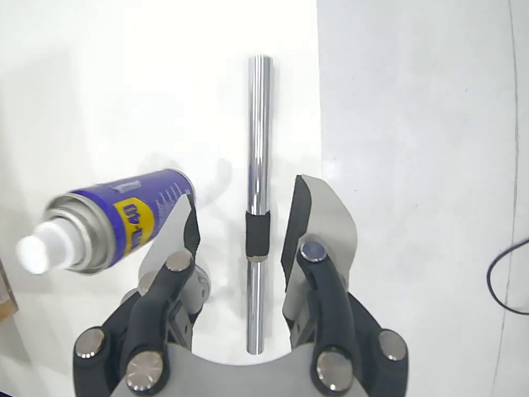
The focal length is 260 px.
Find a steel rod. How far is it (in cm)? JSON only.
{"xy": [258, 160], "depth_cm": 17.1}
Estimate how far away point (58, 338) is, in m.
0.292
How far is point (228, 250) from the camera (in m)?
0.206
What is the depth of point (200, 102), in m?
0.184
